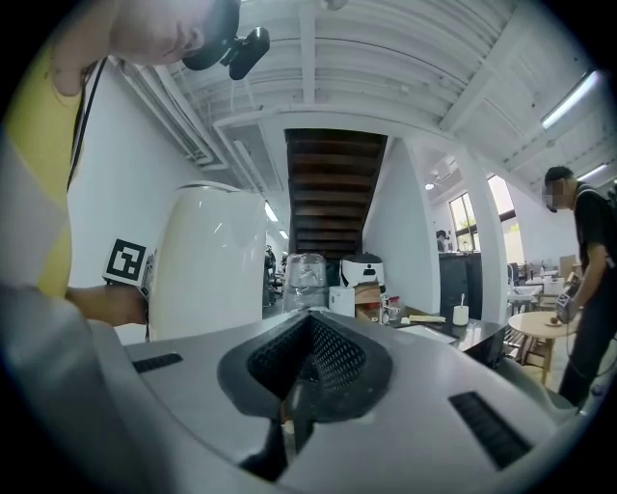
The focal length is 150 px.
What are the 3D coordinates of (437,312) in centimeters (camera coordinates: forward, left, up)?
(97.2, -110.9, -59.9)

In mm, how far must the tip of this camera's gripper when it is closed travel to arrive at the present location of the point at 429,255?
1446

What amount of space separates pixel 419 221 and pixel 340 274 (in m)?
1.216

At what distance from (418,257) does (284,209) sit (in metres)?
3.126

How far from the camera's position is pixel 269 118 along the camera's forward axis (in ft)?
3.963

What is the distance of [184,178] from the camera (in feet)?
4.961

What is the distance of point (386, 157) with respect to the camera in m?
1.753

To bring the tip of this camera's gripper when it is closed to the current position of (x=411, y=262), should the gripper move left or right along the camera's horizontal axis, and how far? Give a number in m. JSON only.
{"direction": "right", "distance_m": 1.059}

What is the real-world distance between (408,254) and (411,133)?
138.9 cm

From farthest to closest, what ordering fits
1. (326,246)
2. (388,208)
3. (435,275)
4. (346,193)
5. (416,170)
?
1. (326,246)
2. (346,193)
3. (388,208)
4. (416,170)
5. (435,275)

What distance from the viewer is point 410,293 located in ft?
4.320

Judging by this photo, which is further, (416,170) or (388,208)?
(388,208)

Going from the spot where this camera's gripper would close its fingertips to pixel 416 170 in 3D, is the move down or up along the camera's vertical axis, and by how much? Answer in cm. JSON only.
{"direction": "up", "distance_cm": 81.7}

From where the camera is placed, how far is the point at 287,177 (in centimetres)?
229.2

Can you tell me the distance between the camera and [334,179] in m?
1.969

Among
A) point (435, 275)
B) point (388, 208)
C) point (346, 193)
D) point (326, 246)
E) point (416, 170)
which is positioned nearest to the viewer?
point (435, 275)

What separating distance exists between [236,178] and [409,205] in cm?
275.8

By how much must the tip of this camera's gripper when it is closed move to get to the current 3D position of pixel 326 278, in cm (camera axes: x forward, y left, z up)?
(180.0, -21.6, -40.8)

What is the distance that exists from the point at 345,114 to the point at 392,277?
6.340ft

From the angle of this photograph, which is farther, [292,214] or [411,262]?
[292,214]

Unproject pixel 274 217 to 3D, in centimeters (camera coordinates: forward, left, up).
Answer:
(380.9, 97.3, 70.2)

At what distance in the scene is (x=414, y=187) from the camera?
4.164 feet

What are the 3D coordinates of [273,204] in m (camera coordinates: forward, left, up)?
(3.317, 0.879, 0.936)

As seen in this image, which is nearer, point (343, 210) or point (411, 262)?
point (411, 262)

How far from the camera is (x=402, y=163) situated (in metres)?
1.421

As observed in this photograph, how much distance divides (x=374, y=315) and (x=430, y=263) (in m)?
0.709

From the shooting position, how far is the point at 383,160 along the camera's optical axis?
6.025ft
